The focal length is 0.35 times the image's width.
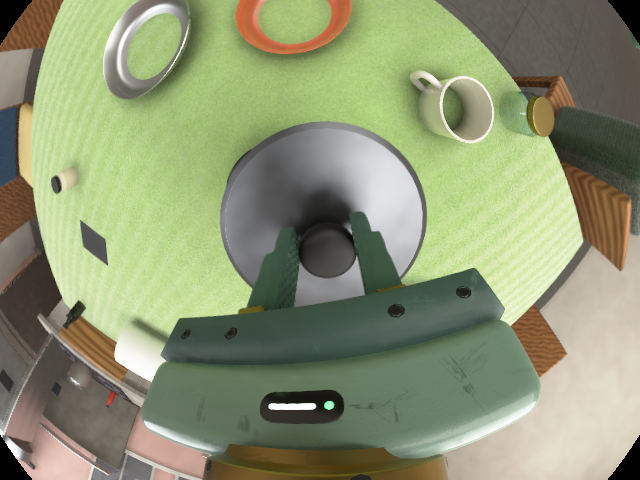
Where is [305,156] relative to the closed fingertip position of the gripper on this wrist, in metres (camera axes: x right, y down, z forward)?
(-0.012, -0.049, -0.012)

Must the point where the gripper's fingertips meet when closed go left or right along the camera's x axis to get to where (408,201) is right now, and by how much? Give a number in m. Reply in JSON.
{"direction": "right", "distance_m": 0.062}

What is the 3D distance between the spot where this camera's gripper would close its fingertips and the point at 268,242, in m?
0.04

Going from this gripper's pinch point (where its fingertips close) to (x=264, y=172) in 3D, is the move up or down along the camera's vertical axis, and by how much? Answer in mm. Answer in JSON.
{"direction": "up", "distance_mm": 40}

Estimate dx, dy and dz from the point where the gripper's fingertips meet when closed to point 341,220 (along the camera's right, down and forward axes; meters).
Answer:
(0.012, -0.009, 0.007)

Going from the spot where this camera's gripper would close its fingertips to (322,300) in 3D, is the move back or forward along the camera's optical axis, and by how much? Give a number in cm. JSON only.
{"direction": "forward", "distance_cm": 4.2}

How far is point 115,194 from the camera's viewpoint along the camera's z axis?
1.222ft

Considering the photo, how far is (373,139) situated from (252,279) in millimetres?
144

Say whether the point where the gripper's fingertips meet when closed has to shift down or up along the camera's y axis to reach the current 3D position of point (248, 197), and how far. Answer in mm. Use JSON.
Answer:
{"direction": "up", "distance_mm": 25}

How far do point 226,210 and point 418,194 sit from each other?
14.2 cm

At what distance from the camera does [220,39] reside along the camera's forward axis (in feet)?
0.78

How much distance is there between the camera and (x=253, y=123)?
321 millimetres

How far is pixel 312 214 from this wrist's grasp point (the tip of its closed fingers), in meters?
0.02

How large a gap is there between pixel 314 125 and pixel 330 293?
0.13m

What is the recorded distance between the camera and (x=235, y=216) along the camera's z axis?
0.516ft

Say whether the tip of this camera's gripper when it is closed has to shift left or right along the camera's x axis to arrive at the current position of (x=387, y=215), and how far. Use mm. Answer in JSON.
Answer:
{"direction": "right", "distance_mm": 47}

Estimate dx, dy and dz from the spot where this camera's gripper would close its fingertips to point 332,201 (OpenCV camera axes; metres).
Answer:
(0.006, -0.021, 0.001)

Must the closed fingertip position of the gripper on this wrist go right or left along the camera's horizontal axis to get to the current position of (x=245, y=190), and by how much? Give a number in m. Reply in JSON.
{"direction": "left", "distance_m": 0.055}

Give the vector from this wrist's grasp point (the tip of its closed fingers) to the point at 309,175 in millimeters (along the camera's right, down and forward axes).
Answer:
(-10, -38, -7)

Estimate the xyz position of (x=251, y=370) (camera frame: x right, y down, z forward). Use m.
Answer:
(-0.018, 0.034, 0.050)
